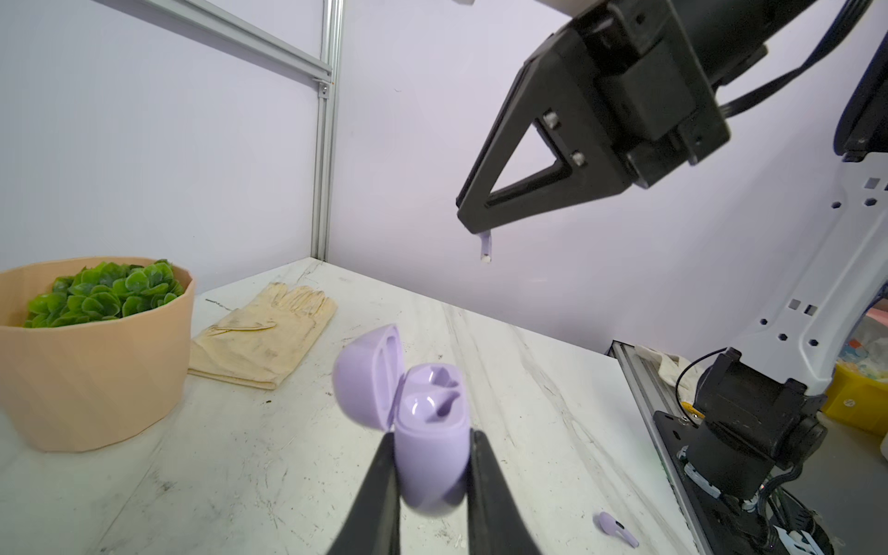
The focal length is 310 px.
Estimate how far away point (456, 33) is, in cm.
60.2
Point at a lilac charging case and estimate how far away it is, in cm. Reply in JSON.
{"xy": [417, 401], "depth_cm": 8.5}
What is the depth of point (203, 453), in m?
0.282
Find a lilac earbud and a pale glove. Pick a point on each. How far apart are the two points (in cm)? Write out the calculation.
Lilac earbud: pixel (608, 523), depth ≈ 29.1 cm
Pale glove: pixel (251, 349), depth ≈ 41.2 cm
Difference in the image plane ≈ 42.3 cm
Depth difference = 41.2 − 29.1 = 12.1 cm
Total distance = √(difference in the image plane² + depth difference²) = √(42.3² + 12.1²) = 44.0 cm
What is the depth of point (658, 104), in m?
0.113
